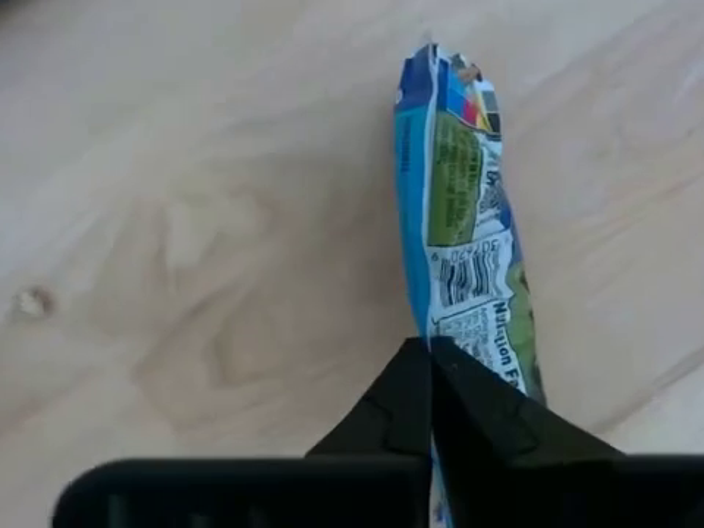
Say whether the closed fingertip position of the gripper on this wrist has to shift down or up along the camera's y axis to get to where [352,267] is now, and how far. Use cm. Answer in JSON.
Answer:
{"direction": "up", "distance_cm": 1.9}

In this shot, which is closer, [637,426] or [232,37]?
[232,37]

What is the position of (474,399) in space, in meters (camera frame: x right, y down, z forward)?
(0.019, 0.022, 0.074)

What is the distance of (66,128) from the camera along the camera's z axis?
12.1 centimetres

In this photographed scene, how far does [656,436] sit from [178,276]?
15.2 centimetres

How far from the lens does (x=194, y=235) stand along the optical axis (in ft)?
0.416

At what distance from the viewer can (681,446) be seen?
0.475 feet

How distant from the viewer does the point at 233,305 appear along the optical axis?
0.130m

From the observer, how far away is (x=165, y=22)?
4.66 inches

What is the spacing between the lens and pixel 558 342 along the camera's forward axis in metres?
0.137

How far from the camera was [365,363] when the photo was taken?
5.31 inches

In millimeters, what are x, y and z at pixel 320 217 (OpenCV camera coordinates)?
(-8, -12, 128)

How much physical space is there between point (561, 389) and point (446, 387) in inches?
2.95

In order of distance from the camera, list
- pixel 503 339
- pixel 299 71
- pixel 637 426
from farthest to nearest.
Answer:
pixel 637 426, pixel 299 71, pixel 503 339

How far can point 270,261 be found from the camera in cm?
12.9

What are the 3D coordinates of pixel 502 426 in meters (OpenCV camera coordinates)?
(0.021, 0.023, 0.065)

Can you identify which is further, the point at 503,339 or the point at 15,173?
the point at 15,173

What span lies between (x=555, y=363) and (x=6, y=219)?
0.154 m

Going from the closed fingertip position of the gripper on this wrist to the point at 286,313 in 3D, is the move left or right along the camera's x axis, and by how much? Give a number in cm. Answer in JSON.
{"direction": "left", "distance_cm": 3.4}

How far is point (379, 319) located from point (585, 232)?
64 mm

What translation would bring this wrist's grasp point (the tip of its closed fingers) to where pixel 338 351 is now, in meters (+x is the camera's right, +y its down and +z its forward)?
(-0.020, 0.004, 0.025)

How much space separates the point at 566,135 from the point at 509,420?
92 mm

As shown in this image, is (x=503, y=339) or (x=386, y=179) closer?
(x=503, y=339)

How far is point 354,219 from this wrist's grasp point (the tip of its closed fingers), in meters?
0.041

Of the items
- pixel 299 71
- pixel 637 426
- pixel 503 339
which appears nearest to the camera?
pixel 503 339

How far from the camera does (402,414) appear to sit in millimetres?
69

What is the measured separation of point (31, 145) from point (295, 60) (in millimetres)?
69
